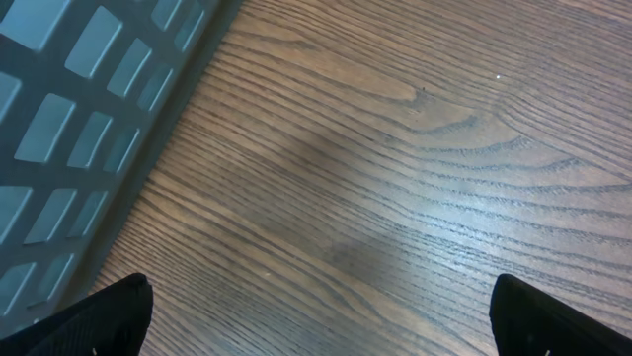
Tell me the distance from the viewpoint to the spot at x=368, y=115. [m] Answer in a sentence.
In camera coordinates, the spot at x=368, y=115 has a depth of 0.208 metres.
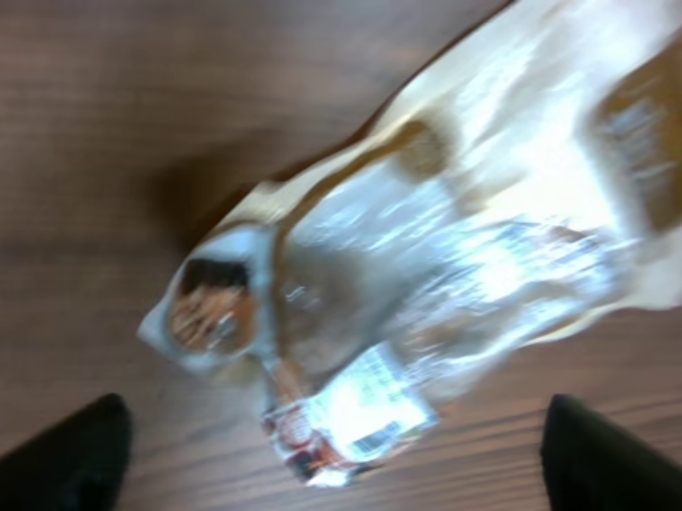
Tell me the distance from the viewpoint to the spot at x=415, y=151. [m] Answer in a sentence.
In camera coordinates, the spot at x=415, y=151 has a depth of 0.166 metres.
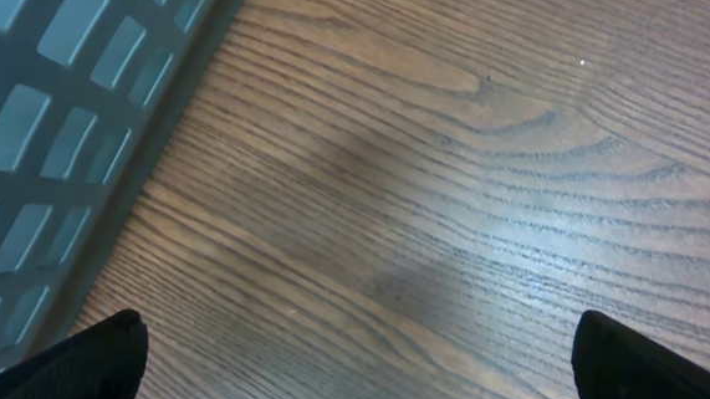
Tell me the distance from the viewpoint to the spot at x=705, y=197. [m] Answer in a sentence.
In camera coordinates, the spot at x=705, y=197 has a depth of 0.189 metres.
